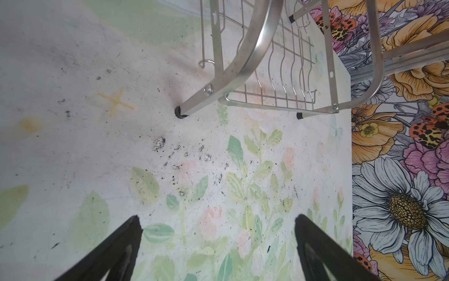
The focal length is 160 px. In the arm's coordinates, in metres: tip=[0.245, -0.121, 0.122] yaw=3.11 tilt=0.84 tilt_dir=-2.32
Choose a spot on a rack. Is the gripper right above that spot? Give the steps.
Rack: at (252, 48)
Going straight down, the gripper lands at: (160, 193)
Offset right in the image ~ 0.010 m
Offset up in the image ~ 0.097 m
Image right, in the arm's axes = (cos(yaw), sin(yaw)) = (cos(3.11), sin(3.11)) = (-1.000, 0.032)
Image up, in the arm's axes = (-sin(yaw), cos(yaw)) = (-0.032, -1.000)
Move = offset right * image right + offset up * image up = 0.010 * (-1.000, 0.032) + 0.097 * (-0.032, -1.000) = (-0.013, -0.097) m
Target = tip + move = (0.245, -0.121) + (-0.013, -0.097) = (0.232, -0.218) m
Distance to move = sqrt((-0.013)**2 + (-0.097)**2) = 0.098 m
Lined up (within 0.02 m)? 0.098 >= 0.02, so no
